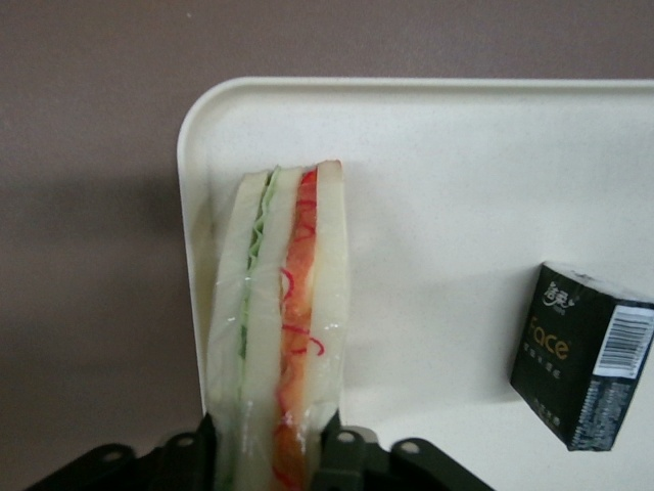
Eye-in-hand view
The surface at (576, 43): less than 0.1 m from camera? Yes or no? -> no
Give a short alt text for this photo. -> Gripper holding a wrapped sandwich over a pale tray
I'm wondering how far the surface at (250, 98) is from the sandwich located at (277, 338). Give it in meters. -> approx. 0.116 m
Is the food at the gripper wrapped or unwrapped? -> It is wrapped in clear plastic.
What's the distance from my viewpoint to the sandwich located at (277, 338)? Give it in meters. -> approx. 0.122 m
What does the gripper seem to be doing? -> It seems to be picking up or placing a wrapped sandwich on a tray.
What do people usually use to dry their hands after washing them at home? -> A hand towel
